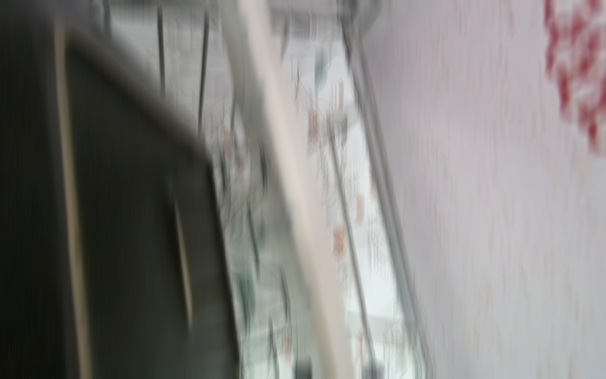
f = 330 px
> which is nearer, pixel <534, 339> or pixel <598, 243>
Pixel <598, 243>.
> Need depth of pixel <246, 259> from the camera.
Roughly 29.2 cm.
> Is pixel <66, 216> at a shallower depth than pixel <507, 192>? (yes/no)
Yes.
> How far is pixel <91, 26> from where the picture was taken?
Roughly 12.7 cm.
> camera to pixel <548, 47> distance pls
Roughly 22.7 cm.
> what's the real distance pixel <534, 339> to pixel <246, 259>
Roughly 26.0 cm.
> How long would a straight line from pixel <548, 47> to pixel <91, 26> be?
Roughly 27.8 cm.
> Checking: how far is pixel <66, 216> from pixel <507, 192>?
Roughly 29.9 cm.
